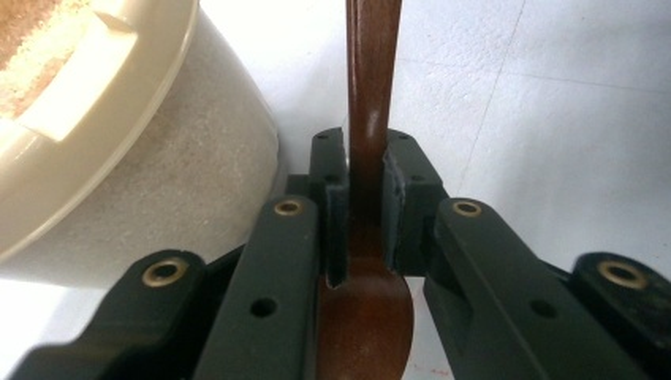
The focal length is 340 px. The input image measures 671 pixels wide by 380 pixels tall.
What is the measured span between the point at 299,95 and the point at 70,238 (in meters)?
0.19

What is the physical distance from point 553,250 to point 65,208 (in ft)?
0.71

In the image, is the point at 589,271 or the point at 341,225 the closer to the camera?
the point at 589,271

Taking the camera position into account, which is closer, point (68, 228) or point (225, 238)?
point (68, 228)

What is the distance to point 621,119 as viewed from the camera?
0.20 meters

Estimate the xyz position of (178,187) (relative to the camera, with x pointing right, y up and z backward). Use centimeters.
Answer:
(-7.1, 0.1, -15.4)

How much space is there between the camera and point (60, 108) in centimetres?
10.4

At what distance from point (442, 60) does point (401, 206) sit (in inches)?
7.84

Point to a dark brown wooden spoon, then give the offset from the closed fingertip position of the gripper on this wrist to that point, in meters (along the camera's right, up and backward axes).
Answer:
(371,119), offset (0.005, 0.015, 0.011)

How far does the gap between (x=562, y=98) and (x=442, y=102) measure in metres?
0.07

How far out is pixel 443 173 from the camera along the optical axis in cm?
21.5

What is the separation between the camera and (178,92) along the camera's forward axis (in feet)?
0.46

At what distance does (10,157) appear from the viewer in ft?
0.32

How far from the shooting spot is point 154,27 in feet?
0.39

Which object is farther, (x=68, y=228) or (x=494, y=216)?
(x=68, y=228)

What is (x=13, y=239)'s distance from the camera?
0.11 metres

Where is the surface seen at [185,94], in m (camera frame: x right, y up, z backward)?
(-0.063, 0.041, -0.144)

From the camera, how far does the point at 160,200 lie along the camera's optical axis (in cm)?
15.0
